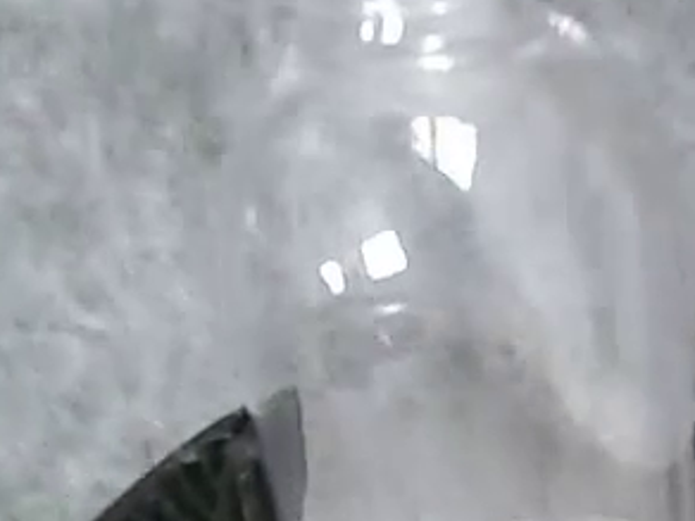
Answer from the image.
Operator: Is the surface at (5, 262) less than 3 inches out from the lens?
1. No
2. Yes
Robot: 1. No
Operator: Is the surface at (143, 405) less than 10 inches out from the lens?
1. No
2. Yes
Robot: 2. Yes
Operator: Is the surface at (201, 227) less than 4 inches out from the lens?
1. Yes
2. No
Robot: 2. No
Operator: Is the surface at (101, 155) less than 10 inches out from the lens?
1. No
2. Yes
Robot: 2. Yes
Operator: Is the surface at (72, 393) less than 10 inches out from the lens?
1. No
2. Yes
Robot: 2. Yes
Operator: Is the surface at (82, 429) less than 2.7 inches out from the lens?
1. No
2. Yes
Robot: 1. No
